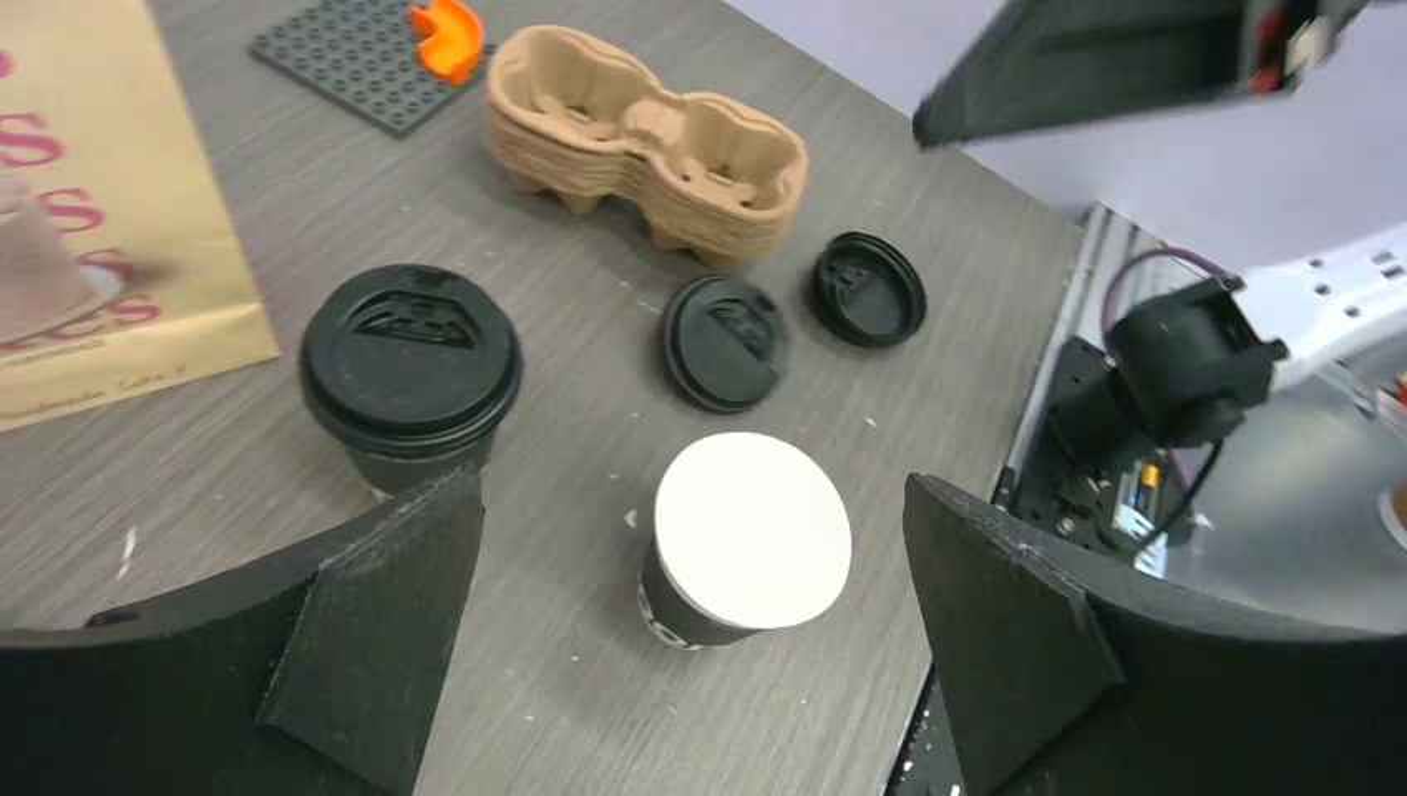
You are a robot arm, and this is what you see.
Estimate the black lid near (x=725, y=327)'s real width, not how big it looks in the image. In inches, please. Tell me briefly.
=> The black lid near (x=725, y=327) is approximately 3.3 in in width.
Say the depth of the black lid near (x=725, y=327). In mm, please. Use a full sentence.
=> Seen from the camera, the black lid near (x=725, y=327) lies at a depth of 458 mm.
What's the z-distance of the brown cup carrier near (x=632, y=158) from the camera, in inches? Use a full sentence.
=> The camera sees the brown cup carrier near (x=632, y=158) at a depth of 18.0 in.
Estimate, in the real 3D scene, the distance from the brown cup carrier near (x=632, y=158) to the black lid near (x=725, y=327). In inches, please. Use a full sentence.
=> The 3D distance between the brown cup carrier near (x=632, y=158) and the black lid near (x=725, y=327) comes to 4.9 in.
